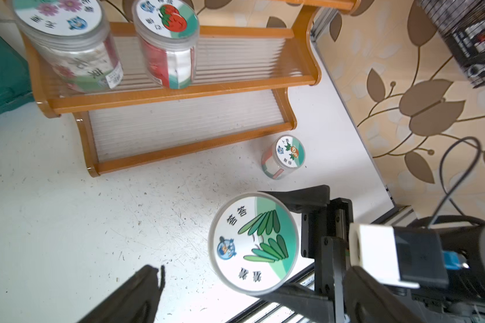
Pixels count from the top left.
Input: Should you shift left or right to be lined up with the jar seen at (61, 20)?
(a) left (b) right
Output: (a) left
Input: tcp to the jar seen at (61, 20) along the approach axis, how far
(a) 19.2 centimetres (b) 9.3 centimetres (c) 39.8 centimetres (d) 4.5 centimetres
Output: (a) 19.2 centimetres
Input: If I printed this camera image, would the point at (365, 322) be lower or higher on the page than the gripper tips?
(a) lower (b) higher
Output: (a) lower
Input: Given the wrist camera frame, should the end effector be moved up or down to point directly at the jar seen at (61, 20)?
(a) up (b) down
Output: (a) up
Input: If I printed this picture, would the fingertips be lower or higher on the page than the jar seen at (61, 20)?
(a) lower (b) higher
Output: (a) lower
